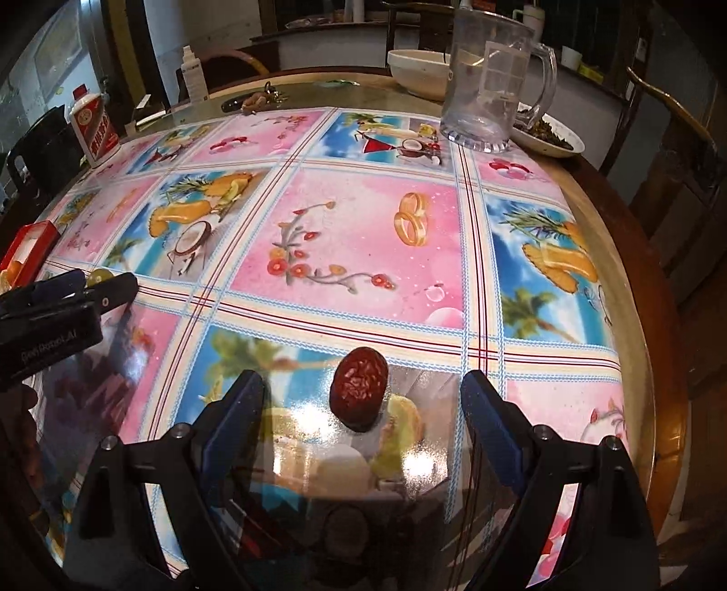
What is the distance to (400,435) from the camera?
0.342 ft

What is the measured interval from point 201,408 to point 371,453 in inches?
3.14

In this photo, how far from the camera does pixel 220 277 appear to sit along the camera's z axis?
14.9 centimetres

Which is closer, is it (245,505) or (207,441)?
(207,441)

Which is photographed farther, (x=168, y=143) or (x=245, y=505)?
(x=168, y=143)

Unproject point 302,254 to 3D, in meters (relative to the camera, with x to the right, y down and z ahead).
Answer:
(-0.033, -0.026, 0.157)

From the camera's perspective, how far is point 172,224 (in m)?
0.18

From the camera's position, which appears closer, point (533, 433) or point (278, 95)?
point (533, 433)

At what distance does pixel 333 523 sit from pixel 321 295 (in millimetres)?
108

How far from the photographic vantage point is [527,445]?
0.06 meters

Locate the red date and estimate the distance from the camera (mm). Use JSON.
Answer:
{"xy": [360, 392], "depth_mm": 101}

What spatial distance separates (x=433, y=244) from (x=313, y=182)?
4.07 inches

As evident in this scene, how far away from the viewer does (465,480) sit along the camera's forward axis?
3.60 inches

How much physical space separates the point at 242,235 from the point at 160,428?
126 millimetres

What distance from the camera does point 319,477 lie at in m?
0.10

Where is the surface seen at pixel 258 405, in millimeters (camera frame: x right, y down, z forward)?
(-42, 44, 104)

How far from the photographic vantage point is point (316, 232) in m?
0.17

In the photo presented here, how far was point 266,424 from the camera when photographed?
0.11 metres
